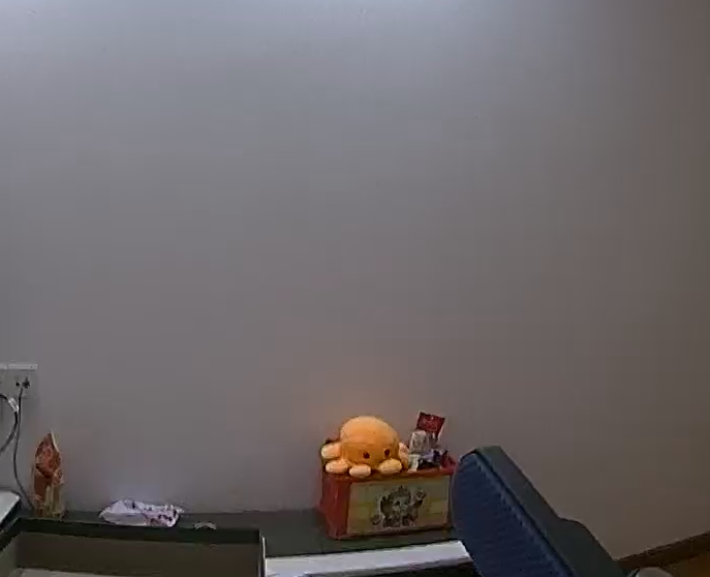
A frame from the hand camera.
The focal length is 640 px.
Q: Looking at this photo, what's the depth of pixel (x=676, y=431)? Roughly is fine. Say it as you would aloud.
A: six feet
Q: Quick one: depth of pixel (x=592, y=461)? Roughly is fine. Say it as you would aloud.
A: six feet
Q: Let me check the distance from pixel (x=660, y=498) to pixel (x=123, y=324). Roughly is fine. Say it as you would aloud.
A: six feet
